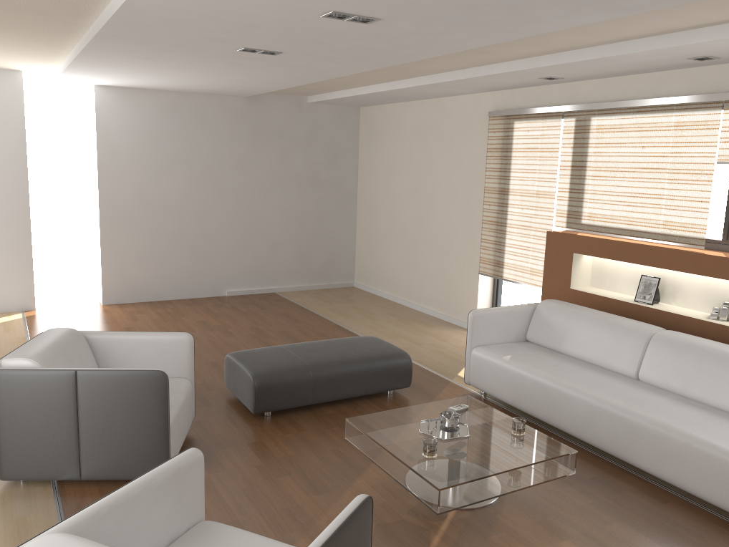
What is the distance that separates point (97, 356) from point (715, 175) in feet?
14.9

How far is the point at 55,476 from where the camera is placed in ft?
10.9

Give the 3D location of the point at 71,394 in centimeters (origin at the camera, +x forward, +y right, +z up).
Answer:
(326, -150, -62)

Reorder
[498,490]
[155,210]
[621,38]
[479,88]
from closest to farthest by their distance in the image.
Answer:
[498,490] < [621,38] < [479,88] < [155,210]

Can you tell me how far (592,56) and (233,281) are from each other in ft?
17.4

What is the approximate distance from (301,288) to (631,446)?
565 cm

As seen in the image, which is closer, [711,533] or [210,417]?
[711,533]

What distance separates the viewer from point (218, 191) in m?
7.96

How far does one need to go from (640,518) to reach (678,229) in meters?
2.35

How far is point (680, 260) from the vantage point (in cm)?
465

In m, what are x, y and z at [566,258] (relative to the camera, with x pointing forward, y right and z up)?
(5.59, 1.77, 0.13)

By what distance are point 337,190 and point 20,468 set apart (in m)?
6.05

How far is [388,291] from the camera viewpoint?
330 inches

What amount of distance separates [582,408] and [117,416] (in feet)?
9.00

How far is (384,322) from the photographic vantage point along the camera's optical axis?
712cm

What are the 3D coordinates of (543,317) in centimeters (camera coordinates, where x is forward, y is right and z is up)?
(506, 143, -35)

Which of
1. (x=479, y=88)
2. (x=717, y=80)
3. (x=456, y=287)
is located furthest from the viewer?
(x=456, y=287)

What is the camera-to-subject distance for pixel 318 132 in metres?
8.49

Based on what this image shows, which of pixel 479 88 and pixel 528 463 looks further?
pixel 479 88

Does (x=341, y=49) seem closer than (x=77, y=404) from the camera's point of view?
No

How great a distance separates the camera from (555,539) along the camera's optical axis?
3.05 meters

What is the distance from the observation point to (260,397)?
4.25m

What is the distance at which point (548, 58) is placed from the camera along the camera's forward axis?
15.5 feet
